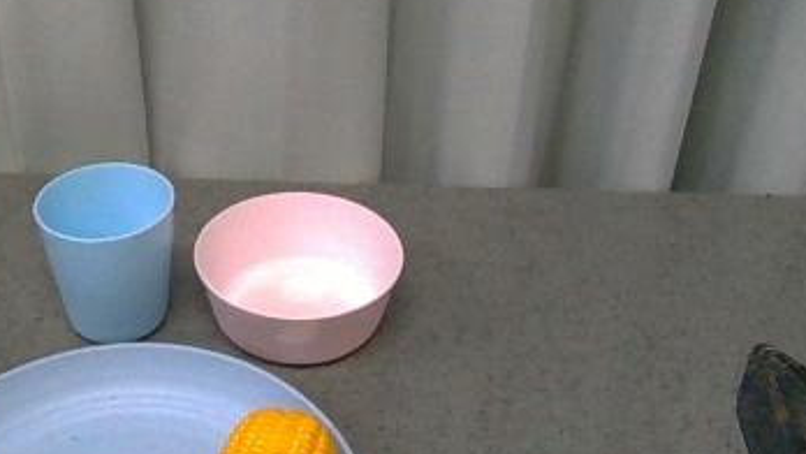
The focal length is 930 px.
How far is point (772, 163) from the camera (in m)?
0.664
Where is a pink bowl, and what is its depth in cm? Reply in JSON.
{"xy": [299, 267], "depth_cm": 58.5}
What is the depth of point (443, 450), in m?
0.462
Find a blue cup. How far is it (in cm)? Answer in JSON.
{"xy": [105, 218], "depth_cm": 55.1}
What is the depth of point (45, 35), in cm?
62.7
